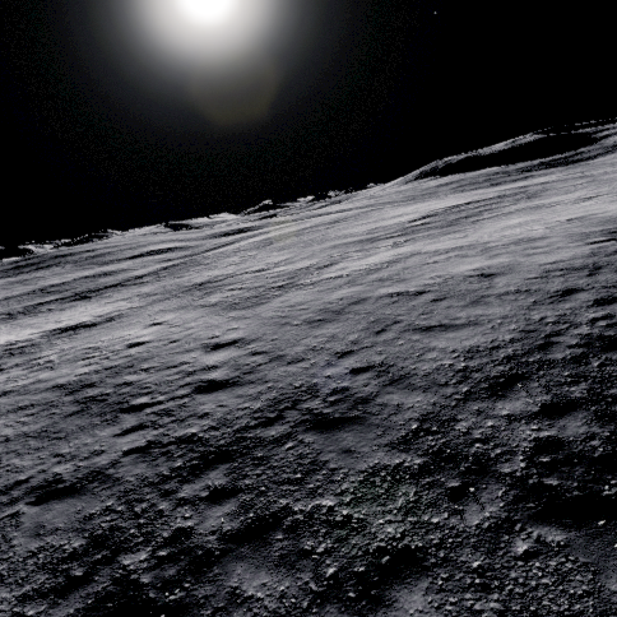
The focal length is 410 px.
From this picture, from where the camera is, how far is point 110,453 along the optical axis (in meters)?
9.40

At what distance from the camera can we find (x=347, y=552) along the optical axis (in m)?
5.54

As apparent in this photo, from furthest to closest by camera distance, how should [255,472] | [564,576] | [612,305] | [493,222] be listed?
[493,222], [612,305], [255,472], [564,576]

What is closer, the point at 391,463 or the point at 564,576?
the point at 564,576

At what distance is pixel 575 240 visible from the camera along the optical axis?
14503 millimetres

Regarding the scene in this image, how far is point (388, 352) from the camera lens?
401 inches

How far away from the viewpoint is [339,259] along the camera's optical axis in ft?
76.4

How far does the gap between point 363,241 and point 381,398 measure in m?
20.5

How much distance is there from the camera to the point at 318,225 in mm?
50117

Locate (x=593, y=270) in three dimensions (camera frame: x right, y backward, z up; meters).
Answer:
(7.85, -11.29, 1.05)

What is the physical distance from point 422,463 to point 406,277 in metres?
9.97

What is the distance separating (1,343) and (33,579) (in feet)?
87.7

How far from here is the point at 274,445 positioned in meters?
8.01

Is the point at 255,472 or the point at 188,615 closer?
the point at 188,615

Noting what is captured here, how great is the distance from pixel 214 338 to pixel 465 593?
11.8 m

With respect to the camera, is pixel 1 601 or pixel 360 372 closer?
pixel 1 601

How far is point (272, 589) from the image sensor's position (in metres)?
5.37

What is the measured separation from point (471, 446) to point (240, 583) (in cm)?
393

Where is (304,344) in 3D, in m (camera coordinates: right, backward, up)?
(-0.14, -12.11, -1.06)

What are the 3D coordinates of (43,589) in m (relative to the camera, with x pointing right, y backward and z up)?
(-3.98, -6.26, -4.21)

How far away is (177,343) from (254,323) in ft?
10.3

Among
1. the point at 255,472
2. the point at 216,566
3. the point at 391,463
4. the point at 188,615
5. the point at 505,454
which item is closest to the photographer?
the point at 188,615

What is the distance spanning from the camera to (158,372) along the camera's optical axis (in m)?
13.3
